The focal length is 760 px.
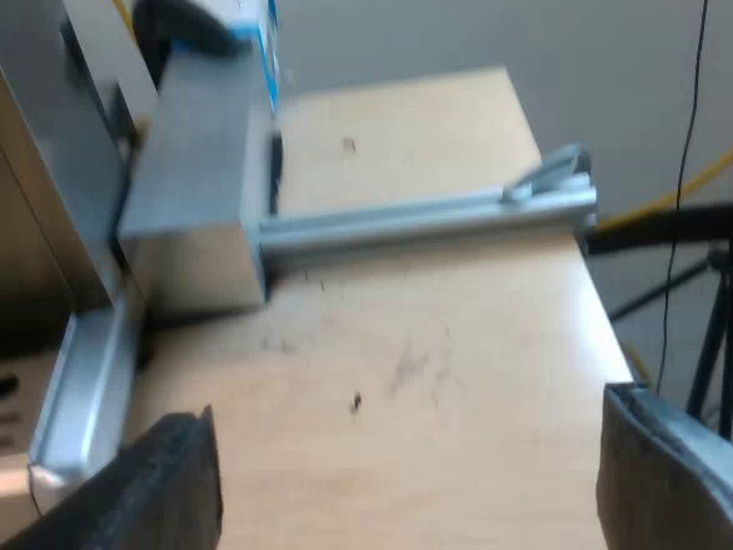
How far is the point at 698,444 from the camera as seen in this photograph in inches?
3.49

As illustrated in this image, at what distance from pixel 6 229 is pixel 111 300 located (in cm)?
7.0

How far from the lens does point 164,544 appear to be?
0.09m

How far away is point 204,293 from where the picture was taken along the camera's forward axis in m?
0.51

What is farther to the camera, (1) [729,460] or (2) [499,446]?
(2) [499,446]

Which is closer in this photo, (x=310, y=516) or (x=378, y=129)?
(x=310, y=516)

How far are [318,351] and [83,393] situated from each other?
14.1 cm

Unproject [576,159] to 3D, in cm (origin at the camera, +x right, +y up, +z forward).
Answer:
(15.3, 8.5, 55.6)

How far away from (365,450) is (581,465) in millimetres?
117

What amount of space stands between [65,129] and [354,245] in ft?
0.66

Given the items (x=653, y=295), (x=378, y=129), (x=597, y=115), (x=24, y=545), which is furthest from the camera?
(x=597, y=115)

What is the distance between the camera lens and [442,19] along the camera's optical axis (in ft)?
4.09

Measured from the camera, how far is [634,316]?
1.53 meters

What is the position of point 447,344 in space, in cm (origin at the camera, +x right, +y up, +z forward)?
(5.1, -4.4, 48.1)

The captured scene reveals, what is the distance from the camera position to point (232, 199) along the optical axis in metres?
0.50

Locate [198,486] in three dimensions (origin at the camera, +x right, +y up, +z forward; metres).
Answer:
(-0.022, -0.028, 0.102)

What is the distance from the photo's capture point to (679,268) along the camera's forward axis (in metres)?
1.64

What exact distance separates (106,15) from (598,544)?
106.0cm

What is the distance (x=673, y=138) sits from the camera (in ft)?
4.73

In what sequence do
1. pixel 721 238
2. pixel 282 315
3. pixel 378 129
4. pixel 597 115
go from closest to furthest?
1. pixel 282 315
2. pixel 378 129
3. pixel 597 115
4. pixel 721 238

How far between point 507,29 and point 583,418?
3.214 ft

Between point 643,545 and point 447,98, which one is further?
point 447,98

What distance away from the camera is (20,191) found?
419 mm
